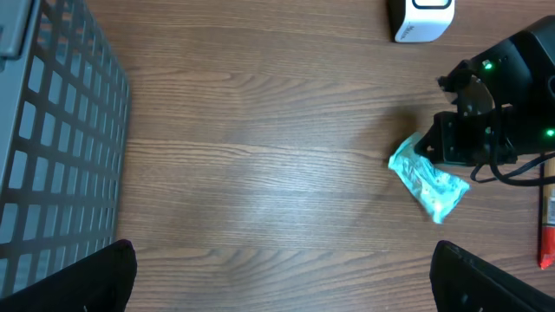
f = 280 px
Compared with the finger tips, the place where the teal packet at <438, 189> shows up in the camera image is higher.
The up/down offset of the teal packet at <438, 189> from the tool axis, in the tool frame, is 16.5 cm down.
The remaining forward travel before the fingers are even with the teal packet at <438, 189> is 29.9 cm.
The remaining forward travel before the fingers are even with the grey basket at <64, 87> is 17.6 cm.
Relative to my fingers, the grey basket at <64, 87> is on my left.
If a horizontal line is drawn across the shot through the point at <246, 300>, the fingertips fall above it.
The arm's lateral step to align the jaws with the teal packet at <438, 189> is 24.6 cm right.
